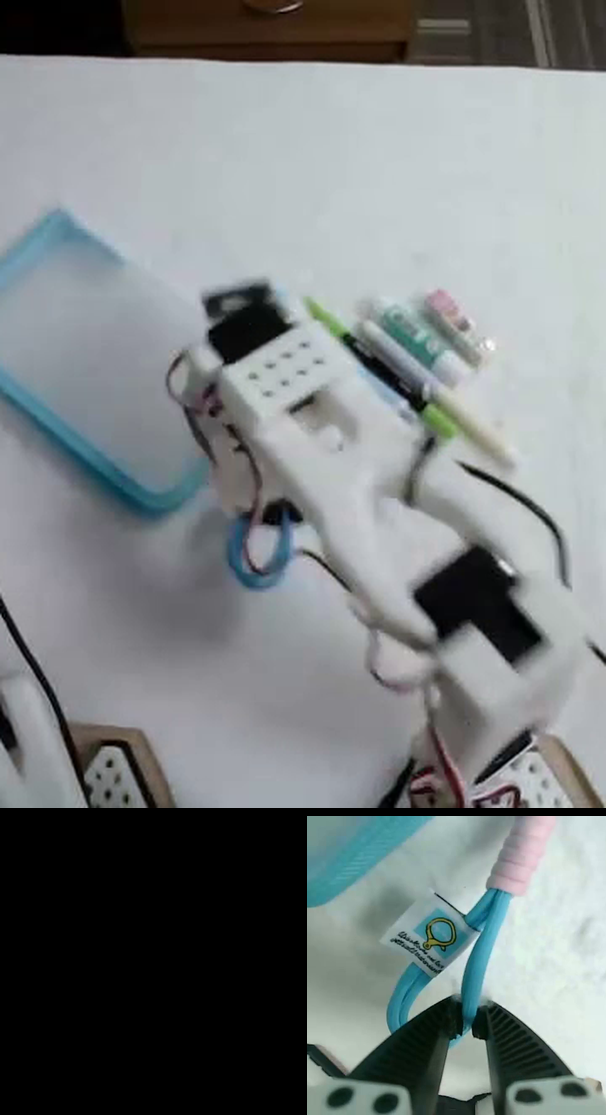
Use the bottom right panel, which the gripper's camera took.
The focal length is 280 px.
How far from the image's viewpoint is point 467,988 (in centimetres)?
11.9

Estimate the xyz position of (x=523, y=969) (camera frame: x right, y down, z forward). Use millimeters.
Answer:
(41, 2, 168)

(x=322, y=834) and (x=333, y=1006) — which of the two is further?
(x=333, y=1006)

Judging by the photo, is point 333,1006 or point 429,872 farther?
point 333,1006

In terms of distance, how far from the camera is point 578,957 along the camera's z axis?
16.2cm

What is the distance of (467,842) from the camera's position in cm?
12.1

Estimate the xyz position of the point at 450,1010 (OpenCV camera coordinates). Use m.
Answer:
(-0.003, 0.020, 0.125)

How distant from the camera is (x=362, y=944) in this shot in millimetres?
157

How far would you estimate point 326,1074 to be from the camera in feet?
0.759

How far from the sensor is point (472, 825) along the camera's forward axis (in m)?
0.116

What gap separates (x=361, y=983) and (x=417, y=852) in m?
0.089

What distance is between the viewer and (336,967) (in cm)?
16.7

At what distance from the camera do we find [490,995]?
18.1 cm

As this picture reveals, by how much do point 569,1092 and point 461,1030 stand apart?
6.6cm

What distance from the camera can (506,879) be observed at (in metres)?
0.104

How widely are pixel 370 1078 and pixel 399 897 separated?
0.279 feet

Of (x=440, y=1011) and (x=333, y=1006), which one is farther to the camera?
(x=333, y=1006)

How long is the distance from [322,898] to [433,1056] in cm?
7.7

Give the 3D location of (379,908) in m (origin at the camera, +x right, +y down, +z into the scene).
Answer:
(-0.038, -0.028, 0.143)

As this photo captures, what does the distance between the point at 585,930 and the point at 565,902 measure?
23 millimetres
